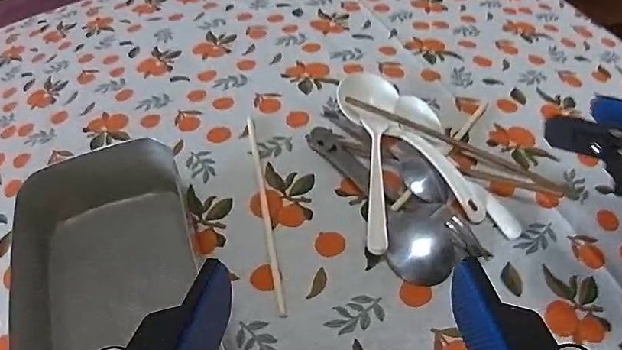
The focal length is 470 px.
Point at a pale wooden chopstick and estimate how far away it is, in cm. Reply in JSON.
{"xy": [473, 151], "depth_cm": 38.0}
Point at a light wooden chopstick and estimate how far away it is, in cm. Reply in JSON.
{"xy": [257, 158], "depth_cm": 37.7}
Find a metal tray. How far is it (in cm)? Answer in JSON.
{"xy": [104, 251], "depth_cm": 30.5}
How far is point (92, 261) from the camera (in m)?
0.298
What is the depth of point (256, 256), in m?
0.309
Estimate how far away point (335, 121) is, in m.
0.412
